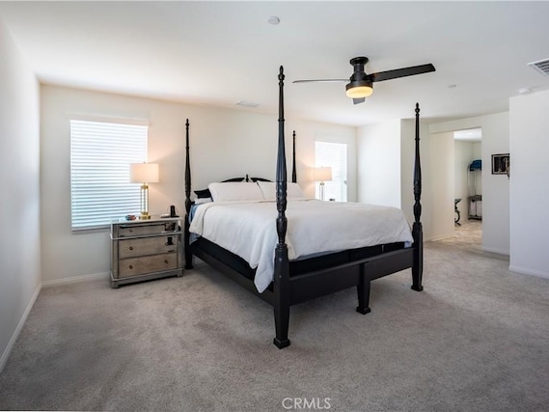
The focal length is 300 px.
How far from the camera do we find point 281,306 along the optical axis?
2.25 meters

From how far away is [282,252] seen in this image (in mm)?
2255

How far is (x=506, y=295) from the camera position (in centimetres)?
320

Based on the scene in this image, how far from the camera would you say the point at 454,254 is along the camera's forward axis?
5.01 m

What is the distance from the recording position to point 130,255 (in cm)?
361

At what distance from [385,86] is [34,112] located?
3980 millimetres

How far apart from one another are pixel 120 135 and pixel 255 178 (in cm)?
206

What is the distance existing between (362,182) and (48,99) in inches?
210

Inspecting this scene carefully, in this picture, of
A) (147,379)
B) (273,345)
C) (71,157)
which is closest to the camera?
(147,379)

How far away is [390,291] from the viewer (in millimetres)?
3318

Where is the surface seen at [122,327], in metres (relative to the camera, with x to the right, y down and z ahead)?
(-1.30, 1.03, 2.57)

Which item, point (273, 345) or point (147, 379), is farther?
point (273, 345)

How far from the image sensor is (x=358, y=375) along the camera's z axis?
1.90m

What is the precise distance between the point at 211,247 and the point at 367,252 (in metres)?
1.79

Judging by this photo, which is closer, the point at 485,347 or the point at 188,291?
the point at 485,347

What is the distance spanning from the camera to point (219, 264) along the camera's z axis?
10.9 ft

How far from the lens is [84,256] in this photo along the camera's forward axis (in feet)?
12.6

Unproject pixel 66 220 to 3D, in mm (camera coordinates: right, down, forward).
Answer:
(-2571, 179, 3726)

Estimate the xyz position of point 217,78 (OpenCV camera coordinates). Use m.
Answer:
(-0.64, -1.43, 3.37)

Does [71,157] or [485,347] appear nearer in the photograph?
[485,347]

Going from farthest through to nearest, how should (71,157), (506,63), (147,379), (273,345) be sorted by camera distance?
(71,157), (506,63), (273,345), (147,379)

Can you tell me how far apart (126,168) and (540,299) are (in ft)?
16.6

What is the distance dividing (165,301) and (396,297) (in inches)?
95.2
